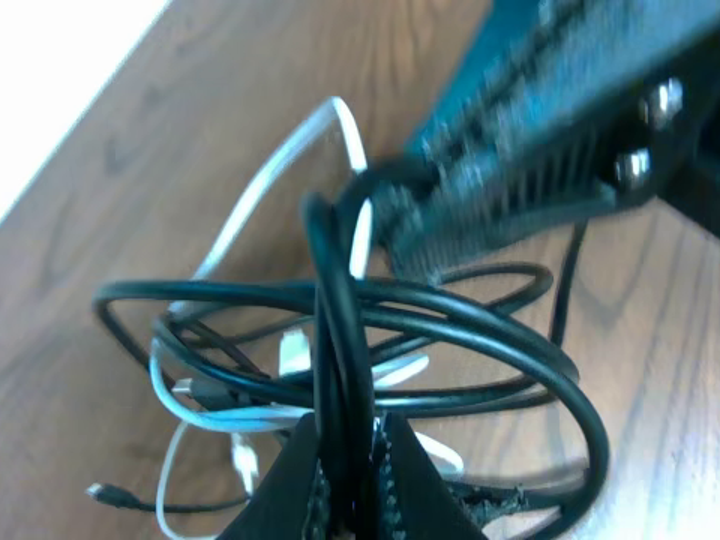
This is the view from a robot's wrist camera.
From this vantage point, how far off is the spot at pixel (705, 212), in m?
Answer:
0.125 m
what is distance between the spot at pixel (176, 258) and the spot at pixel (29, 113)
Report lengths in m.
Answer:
0.239 m
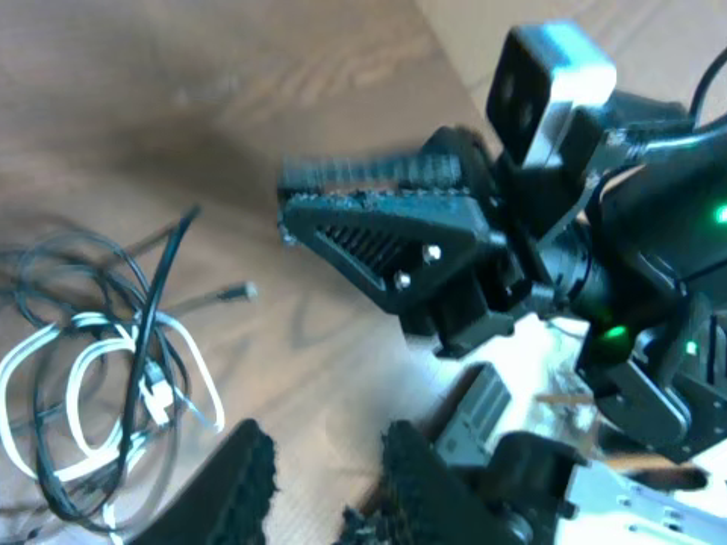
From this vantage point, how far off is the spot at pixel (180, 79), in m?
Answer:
0.466 m
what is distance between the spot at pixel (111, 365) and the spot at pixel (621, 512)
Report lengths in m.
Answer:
0.382 m
